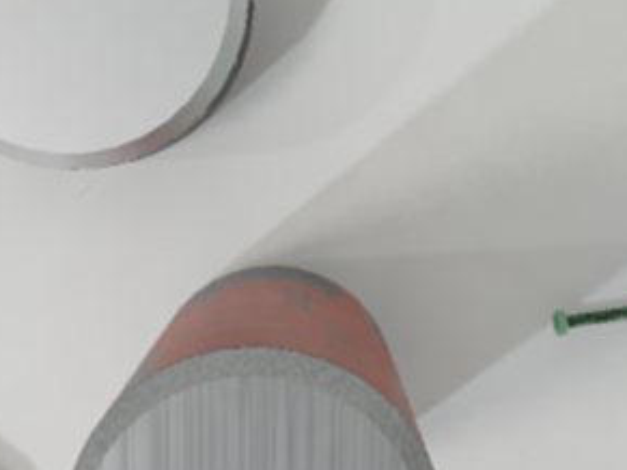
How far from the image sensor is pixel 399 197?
300mm

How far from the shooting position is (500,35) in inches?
11.68

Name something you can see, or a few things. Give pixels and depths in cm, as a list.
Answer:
- bolt (602, 315): 29.9 cm

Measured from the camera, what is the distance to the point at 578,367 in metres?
0.305

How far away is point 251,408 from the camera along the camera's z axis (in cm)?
18.1
